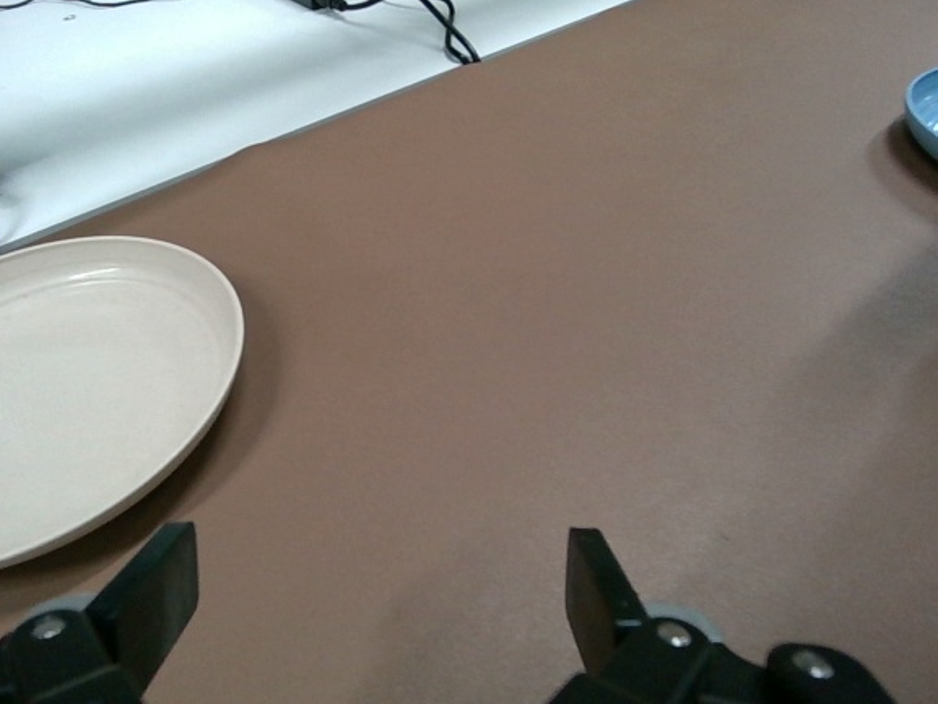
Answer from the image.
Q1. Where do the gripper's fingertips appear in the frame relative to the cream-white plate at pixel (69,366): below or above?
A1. below

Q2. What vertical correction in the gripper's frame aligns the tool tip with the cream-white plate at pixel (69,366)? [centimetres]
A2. up 2.5 cm

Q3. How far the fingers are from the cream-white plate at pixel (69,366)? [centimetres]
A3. 23.2 cm

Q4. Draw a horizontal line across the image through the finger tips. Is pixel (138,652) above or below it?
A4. below

